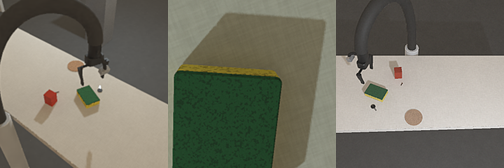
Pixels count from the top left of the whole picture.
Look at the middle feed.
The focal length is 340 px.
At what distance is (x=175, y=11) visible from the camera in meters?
0.238

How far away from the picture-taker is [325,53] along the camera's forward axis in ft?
0.831

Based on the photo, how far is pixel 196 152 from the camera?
0.232m

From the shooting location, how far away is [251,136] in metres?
0.232

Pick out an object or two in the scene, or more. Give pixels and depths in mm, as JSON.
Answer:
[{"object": "sponge", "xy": [223, 140], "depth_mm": 231}]

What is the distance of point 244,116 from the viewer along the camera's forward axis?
0.228 meters

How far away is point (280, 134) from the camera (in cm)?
26.6

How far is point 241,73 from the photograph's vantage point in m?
0.229
